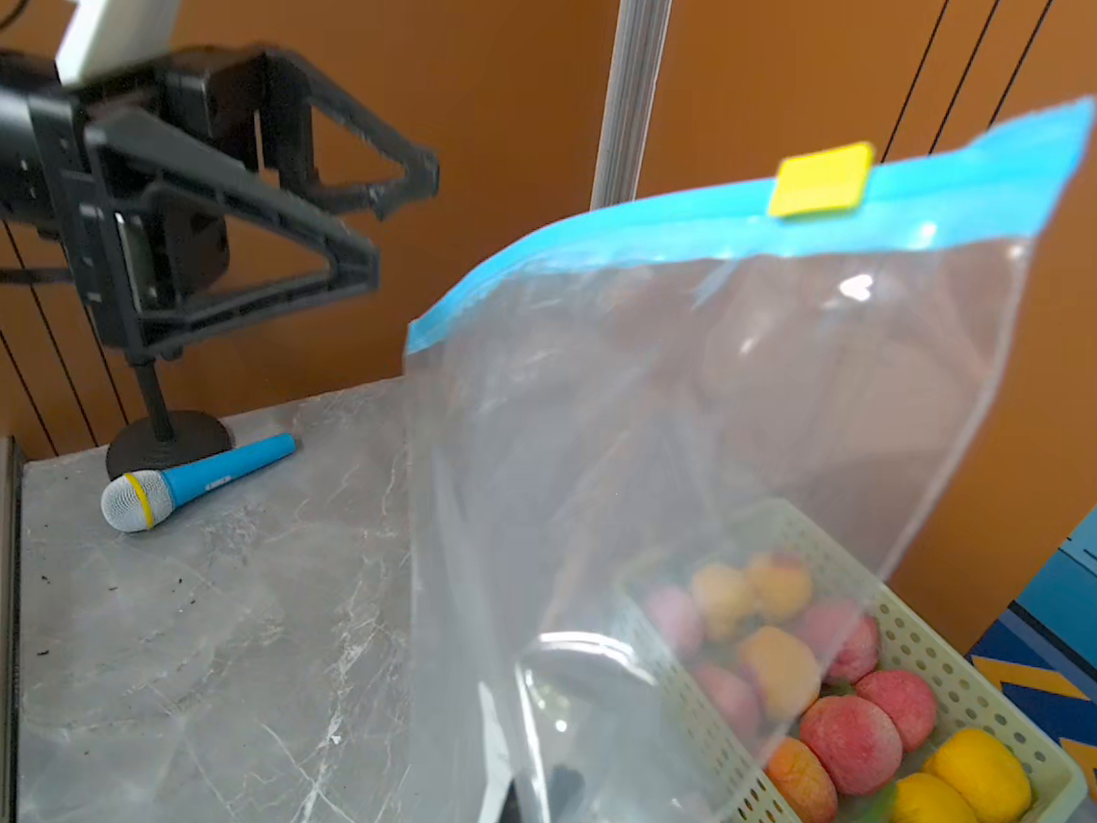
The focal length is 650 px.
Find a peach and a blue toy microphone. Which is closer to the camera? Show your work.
Peach: pixel (848, 731), depth: about 47.5 cm
Blue toy microphone: pixel (148, 494), depth: about 58.7 cm
Compare the depths: 47.5 < 58.7
Answer: peach
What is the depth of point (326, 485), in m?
0.677
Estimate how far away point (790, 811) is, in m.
0.416
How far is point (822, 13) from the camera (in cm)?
58.9
